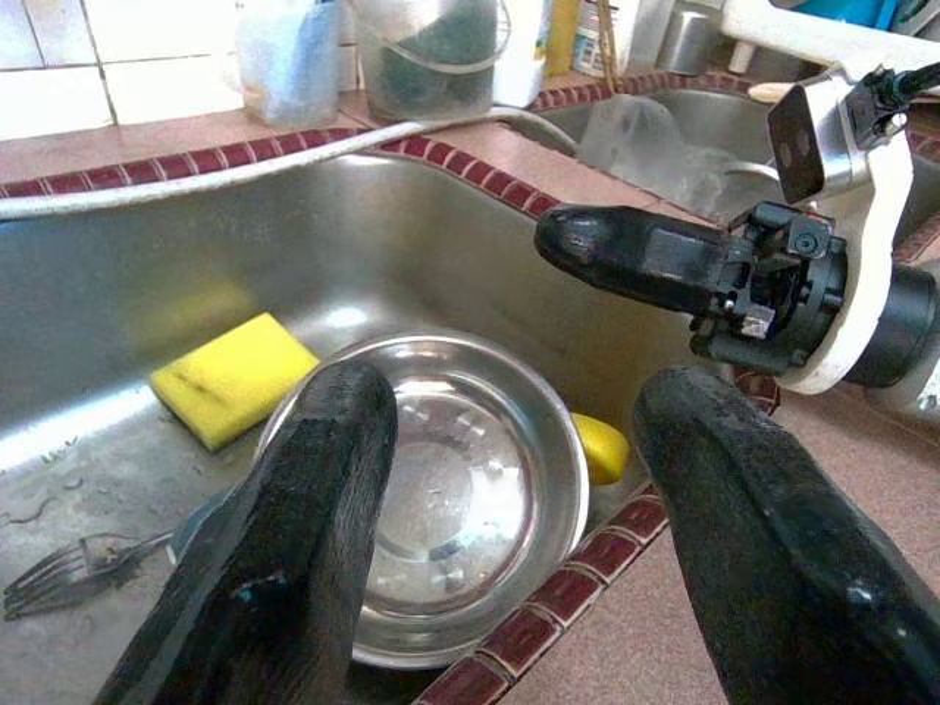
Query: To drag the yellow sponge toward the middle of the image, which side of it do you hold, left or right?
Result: Right
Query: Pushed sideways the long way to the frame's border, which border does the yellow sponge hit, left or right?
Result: Right
